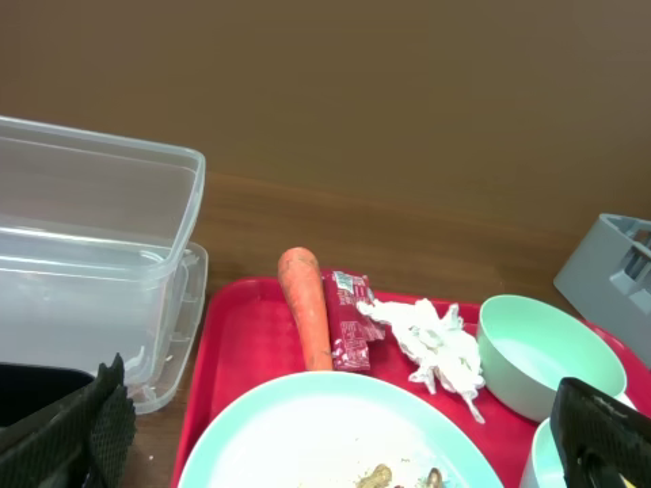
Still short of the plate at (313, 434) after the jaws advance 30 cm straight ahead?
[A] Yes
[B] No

[B]

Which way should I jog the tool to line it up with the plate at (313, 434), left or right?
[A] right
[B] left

[B]

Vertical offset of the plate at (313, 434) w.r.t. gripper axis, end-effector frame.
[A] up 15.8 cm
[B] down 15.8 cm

[B]

